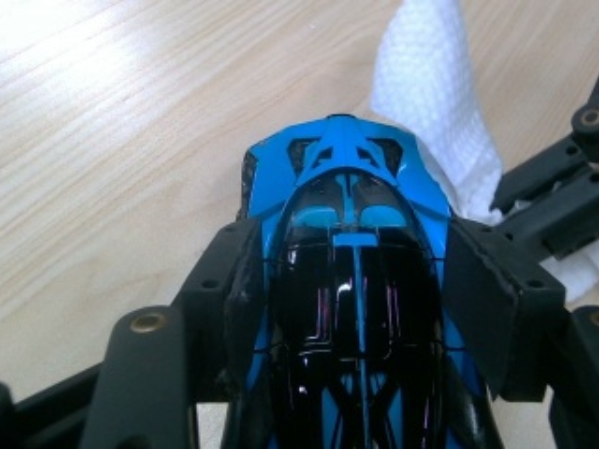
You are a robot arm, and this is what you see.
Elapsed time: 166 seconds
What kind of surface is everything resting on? A light wood-grain surface
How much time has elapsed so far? 166 seconds
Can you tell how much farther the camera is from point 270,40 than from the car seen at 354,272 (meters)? about 0.105 metres
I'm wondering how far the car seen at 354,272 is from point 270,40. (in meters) about 0.147 metres
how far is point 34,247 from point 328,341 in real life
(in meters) about 0.115 metres
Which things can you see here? There is a blue and black toy car, a white textured cloth or paper towel, and the black jaws of a gripper.
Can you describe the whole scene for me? A black gripper has its jaws on either side of a shiny blue and black toy car. Behind the car is a crumpled white cloth or paper towel, and everything is on a pale wood-grain surface.
